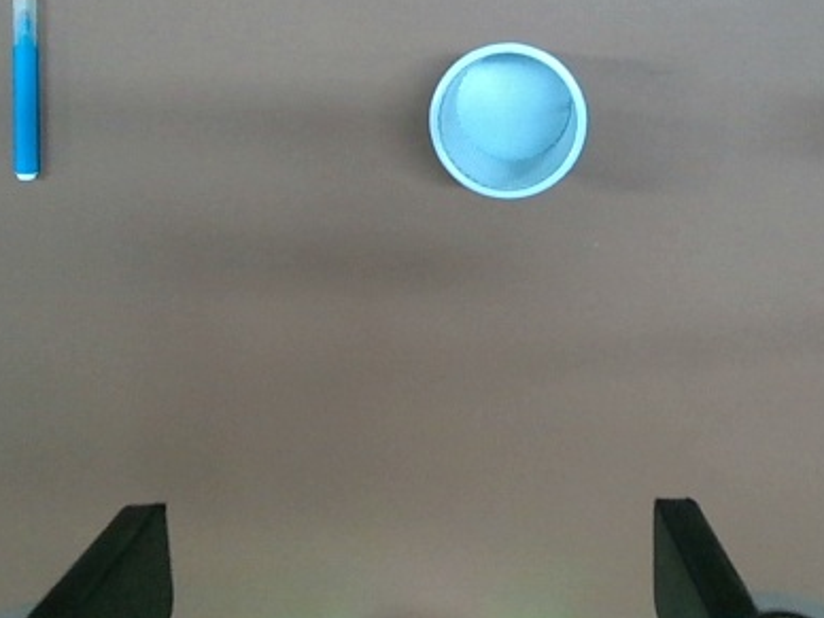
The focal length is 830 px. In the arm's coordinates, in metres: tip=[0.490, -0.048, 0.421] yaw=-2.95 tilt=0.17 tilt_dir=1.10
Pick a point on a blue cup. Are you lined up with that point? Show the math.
Blue cup: at (510, 119)
Going straight down, the gripper lands at: (510, 151)
Offset right in the image: about 0.000 m
Offset up in the image: about 0.021 m
Image right, in the arm's axes = (cos(yaw), sin(yaw)) = (cos(-2.95), sin(-2.95)) = (-0.982, -0.190)
Image up, in the arm's axes = (-sin(yaw), cos(yaw)) = (0.190, -0.982)
Move = offset right * image right + offset up * image up = 0.000 * (-0.982, -0.190) + 0.021 * (0.190, -0.982) = (0.004, -0.021) m
Goal = tip + move = (0.490, -0.048) + (0.004, -0.021) = (0.494, -0.069) m
Distance to move = sqrt(0.004^2 + (-0.021)^2) = 0.021 m
Lined up (within 0.02 m)? 0.021 >= 0.02, so no
